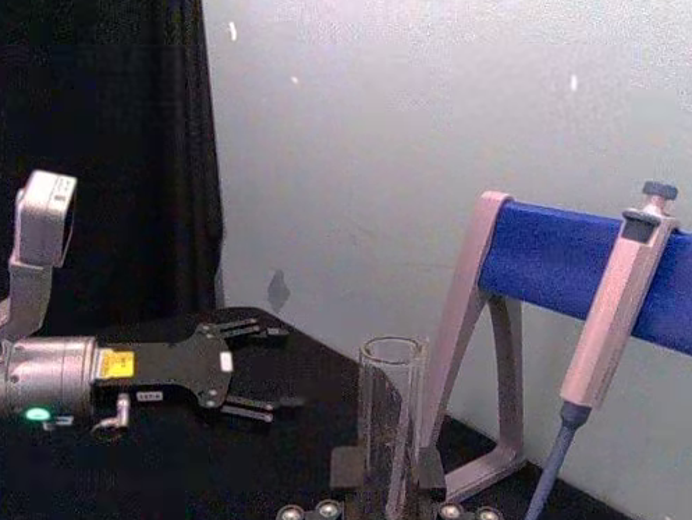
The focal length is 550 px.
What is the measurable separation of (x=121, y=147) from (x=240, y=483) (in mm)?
657

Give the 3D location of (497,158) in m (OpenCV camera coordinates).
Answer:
(0.148, -0.099, 0.538)

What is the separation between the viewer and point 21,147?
2.767 feet

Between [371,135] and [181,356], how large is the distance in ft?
1.25

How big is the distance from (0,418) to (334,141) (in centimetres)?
50.5

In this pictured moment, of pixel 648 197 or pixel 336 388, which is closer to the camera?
pixel 648 197

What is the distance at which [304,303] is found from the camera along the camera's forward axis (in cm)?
85.1

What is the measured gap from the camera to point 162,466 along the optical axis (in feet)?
1.66

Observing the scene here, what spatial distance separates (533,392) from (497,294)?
145 mm

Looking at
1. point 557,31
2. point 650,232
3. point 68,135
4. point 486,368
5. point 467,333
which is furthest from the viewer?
point 68,135

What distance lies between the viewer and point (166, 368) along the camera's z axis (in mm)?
404

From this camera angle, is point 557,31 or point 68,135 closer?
point 557,31

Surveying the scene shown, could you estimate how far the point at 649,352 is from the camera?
43.7 cm

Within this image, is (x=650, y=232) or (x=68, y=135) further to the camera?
(x=68, y=135)

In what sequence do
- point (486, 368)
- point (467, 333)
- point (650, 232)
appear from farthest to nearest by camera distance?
1. point (486, 368)
2. point (467, 333)
3. point (650, 232)

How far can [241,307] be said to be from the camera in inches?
38.04

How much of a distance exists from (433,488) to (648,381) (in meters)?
0.38

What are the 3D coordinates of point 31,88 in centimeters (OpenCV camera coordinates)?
(-47.0, -25.5, 84.0)

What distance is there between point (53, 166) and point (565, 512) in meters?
0.85

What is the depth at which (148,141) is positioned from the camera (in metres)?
0.96

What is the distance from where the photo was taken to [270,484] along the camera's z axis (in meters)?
0.49

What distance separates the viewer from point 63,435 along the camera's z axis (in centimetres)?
55.4

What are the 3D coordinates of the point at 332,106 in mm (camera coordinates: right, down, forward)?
(-18, -201, 734)
